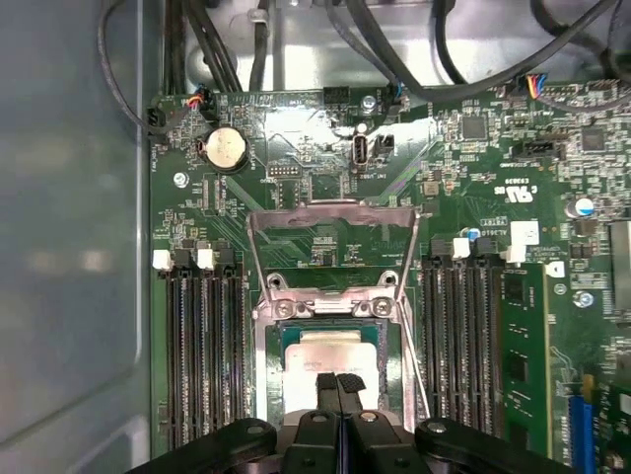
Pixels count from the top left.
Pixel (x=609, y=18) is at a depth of 19.1 cm.
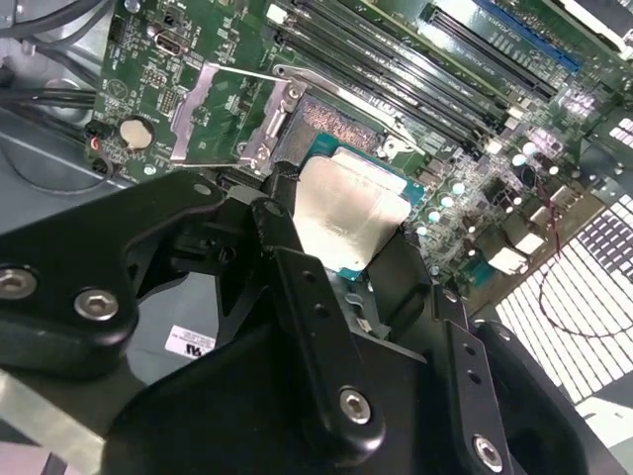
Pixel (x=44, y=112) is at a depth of 26.7 cm.
